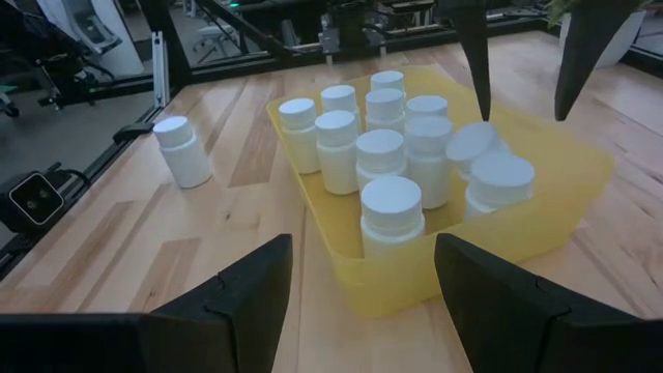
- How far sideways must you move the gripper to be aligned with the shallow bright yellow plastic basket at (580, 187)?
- Estimate: 13.3 cm right.
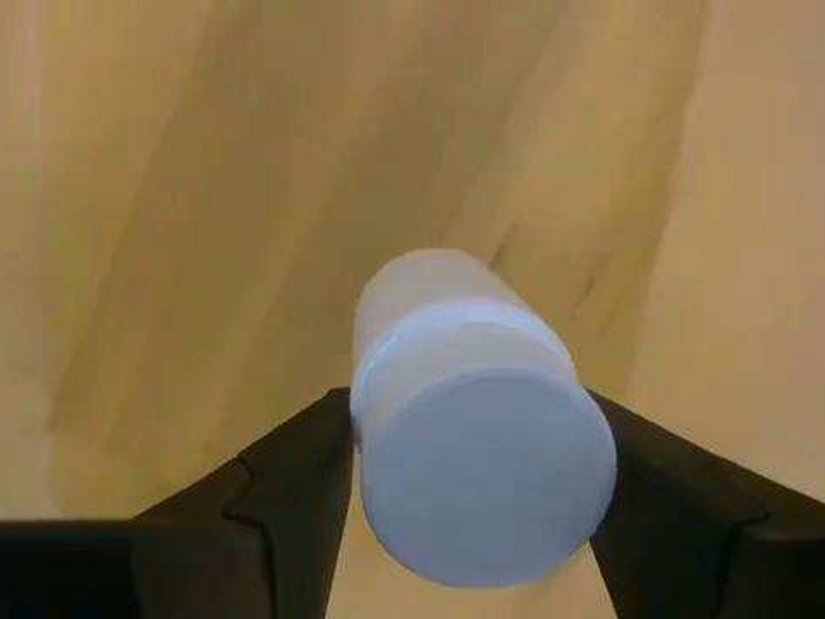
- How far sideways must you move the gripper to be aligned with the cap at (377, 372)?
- Estimate: 1.5 cm left.
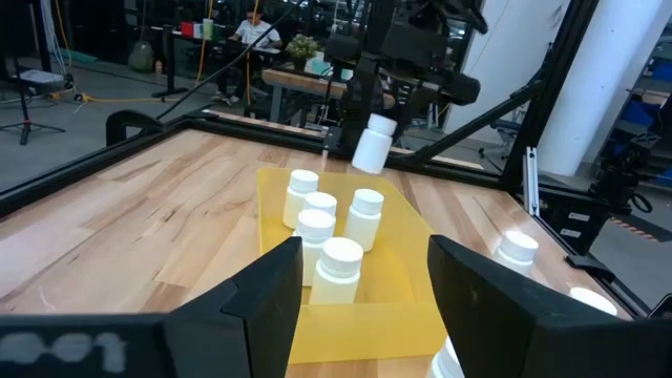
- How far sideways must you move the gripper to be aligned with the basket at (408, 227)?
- Estimate: 7.4 cm right.
